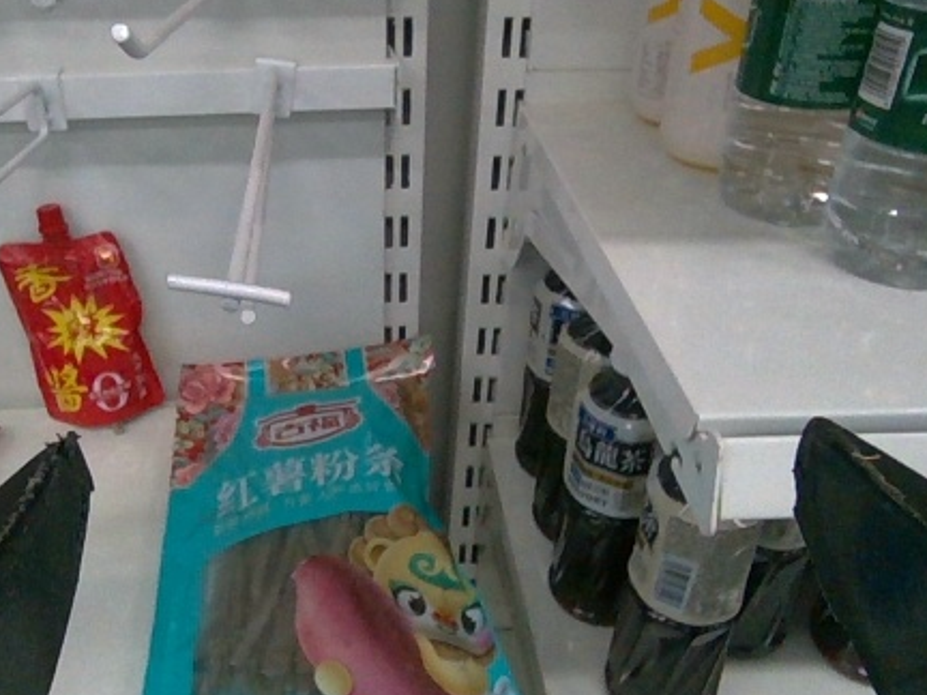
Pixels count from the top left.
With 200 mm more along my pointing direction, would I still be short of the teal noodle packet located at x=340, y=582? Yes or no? yes
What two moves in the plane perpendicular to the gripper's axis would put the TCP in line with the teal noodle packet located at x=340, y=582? left by 1.8 cm; down by 31.2 cm
